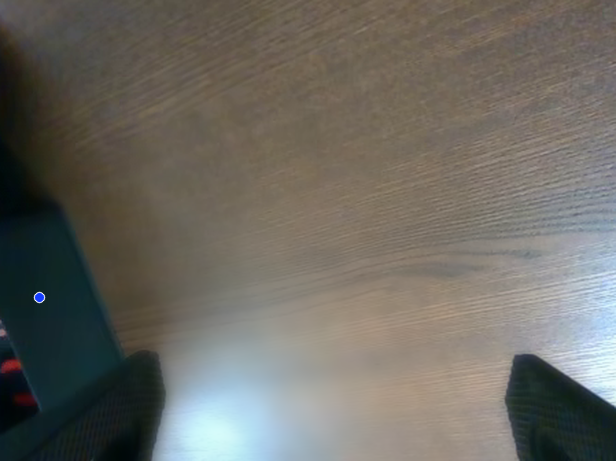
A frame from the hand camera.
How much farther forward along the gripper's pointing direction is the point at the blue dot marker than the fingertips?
about 213 mm
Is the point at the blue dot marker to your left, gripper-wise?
yep
